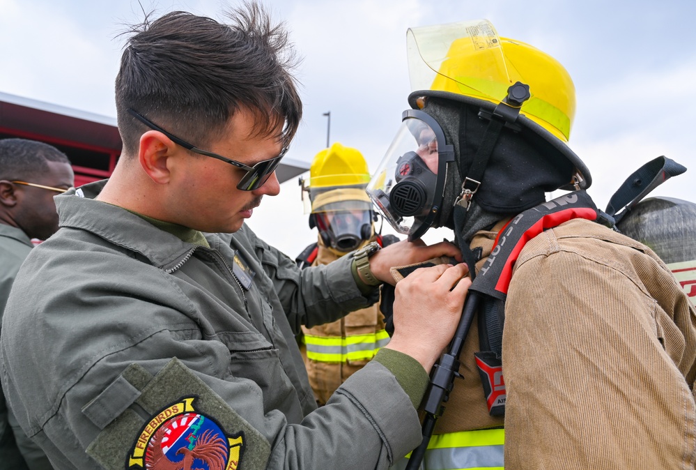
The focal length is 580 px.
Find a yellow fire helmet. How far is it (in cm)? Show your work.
Position in the image: (492, 78)
Endpoints: (407, 33), (573, 117)
Apparent size = sqrt((573 - 407)**2 + (117 - 33)**2) = 186 px
Real size ~ 26.1 cm
Depth = focal length * real size / apparent size = 580 * 26.1 / 186 = 81.4 cm
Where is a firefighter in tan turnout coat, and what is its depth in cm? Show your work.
Position in the image: (334, 243)
Endpoints: (324, 404), (336, 142)
Apparent size = sqrt((336 - 324)**2 + (404 - 142)**2) = 262 px
Real size ~ 80.6 cm
Depth = focal length * real size / apparent size = 580 * 80.6 / 262 = 178.4 cm
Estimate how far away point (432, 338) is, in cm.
72.3
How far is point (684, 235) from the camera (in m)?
0.812
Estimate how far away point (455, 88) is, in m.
0.812
